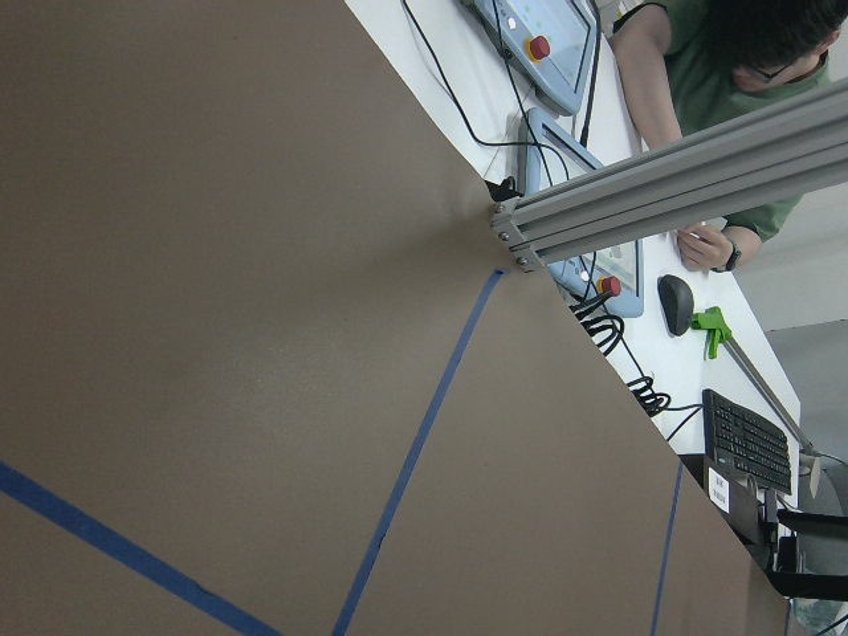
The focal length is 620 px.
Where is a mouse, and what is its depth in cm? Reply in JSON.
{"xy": [676, 294], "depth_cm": 105.6}
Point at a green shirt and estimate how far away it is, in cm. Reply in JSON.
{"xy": [708, 98], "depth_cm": 124.1}
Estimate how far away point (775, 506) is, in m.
1.12
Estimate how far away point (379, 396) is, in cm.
43.6
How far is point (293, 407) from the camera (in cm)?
38.3
